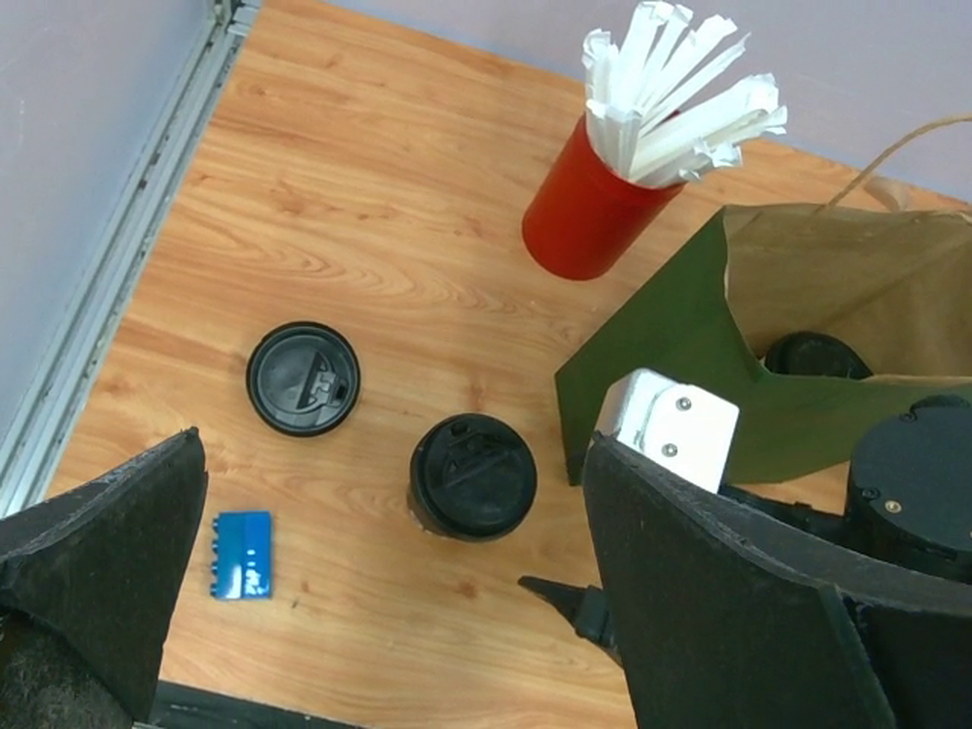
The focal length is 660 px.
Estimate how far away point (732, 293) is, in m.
0.481
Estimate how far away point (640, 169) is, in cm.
52.1
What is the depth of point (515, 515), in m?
0.449
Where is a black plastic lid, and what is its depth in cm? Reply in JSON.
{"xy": [471, 459], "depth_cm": 45.4}
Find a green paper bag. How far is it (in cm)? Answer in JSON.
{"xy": [905, 281], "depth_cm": 48.1}
